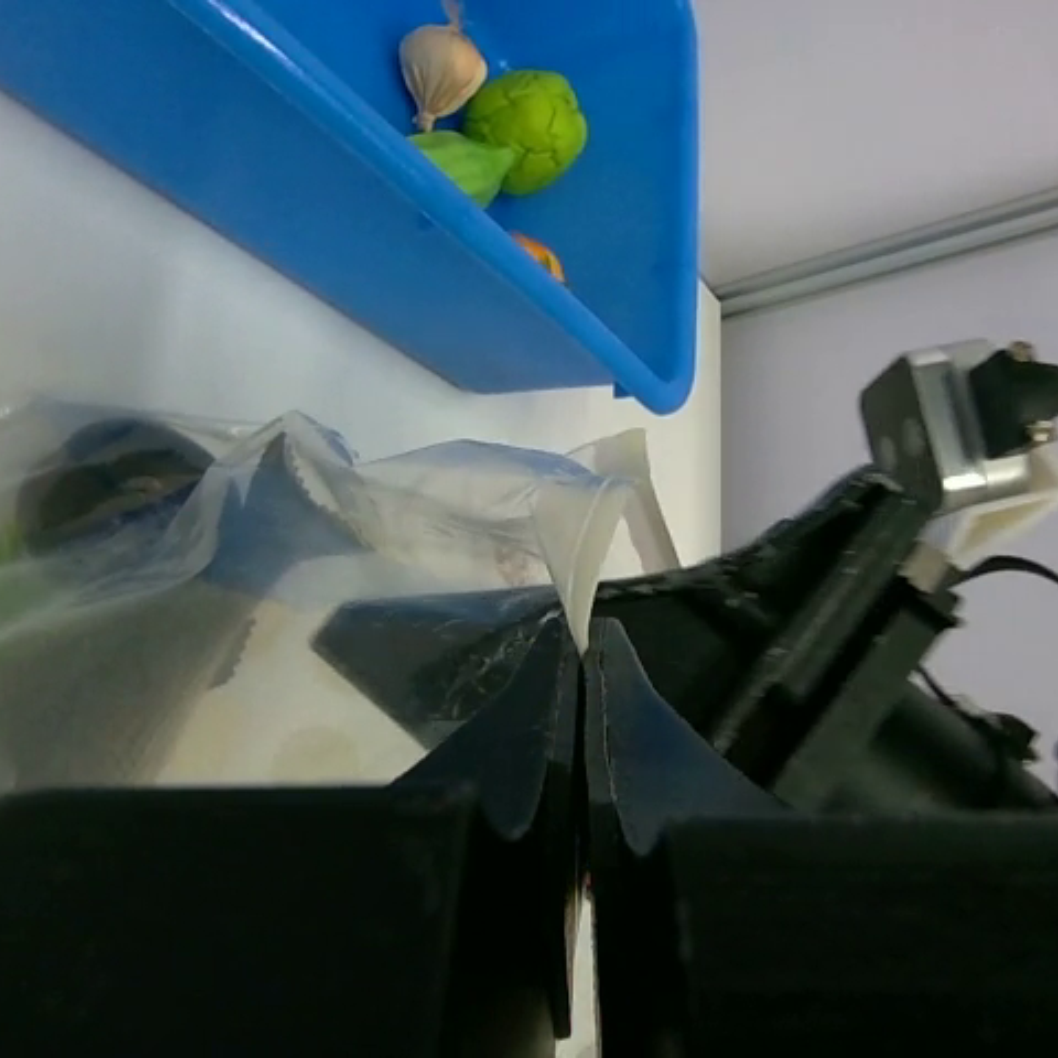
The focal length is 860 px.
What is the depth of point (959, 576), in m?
0.177
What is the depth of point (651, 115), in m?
0.527
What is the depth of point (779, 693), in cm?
16.6
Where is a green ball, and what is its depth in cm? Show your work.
Position in the image: (527, 111)
Edges: (496, 77), (561, 173)
Apparent size = √((561 - 496)² + (173 - 77)²) = 116 px
Real size ≈ 6.5 cm
Depth = focal length · real size / apparent size = 860 · 6.5 / 116 = 48.2 cm
